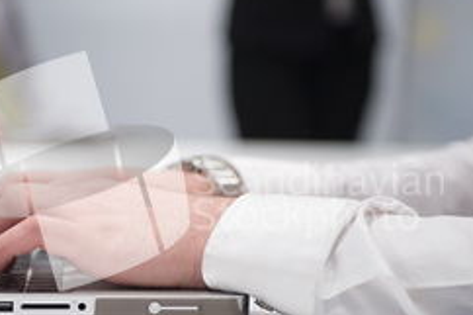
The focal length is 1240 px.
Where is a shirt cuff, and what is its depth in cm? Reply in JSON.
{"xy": [276, 249], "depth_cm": 67.9}
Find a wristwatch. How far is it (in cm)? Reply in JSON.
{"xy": [217, 175], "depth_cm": 81.9}
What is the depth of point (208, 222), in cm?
70.2
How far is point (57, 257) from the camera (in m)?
0.697
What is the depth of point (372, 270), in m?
0.665
